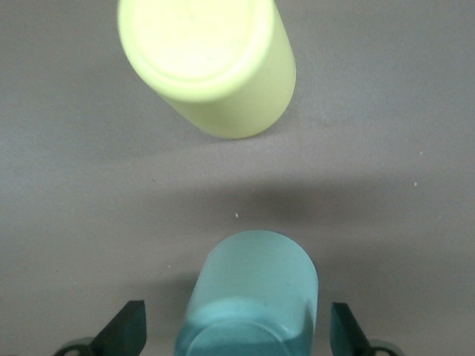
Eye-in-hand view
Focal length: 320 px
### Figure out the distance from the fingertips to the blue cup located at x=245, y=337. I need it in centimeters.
4.4 cm

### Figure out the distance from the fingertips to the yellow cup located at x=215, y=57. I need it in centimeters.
12.1 cm

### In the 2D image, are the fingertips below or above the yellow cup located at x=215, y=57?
below

